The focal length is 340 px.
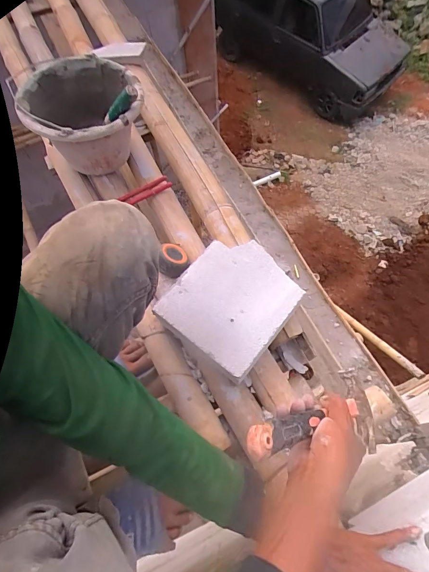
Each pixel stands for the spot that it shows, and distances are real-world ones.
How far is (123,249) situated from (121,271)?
0.023 meters

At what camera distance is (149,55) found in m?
1.909

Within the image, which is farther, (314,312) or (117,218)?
(314,312)

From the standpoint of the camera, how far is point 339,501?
1.059 feet

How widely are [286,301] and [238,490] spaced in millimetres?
305

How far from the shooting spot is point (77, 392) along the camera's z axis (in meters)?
0.336

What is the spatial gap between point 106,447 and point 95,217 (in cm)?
24.6

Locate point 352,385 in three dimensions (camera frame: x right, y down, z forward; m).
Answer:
(0.207, 0.149, 0.516)

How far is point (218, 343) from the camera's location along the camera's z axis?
578 millimetres

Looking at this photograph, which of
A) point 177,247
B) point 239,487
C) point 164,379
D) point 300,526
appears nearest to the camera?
point 300,526

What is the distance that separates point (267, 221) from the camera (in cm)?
153.0

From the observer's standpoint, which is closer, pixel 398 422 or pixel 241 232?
pixel 241 232

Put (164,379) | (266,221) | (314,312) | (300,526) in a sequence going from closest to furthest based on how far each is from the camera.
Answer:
(300,526) < (164,379) < (314,312) < (266,221)

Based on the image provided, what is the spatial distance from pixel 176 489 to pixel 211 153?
1.550 metres

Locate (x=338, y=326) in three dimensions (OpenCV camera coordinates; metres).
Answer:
(0.474, 0.154, 1.311)

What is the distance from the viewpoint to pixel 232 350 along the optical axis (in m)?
0.573

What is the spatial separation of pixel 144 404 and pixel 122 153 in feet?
2.143

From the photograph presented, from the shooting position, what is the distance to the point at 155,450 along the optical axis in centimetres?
39.2

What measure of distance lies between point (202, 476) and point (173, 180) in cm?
68.2

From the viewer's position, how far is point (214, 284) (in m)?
0.630

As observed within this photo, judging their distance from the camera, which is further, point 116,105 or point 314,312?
point 314,312

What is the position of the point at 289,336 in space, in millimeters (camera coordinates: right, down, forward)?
(144, 97, 664)

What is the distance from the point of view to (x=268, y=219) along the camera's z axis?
1.536m
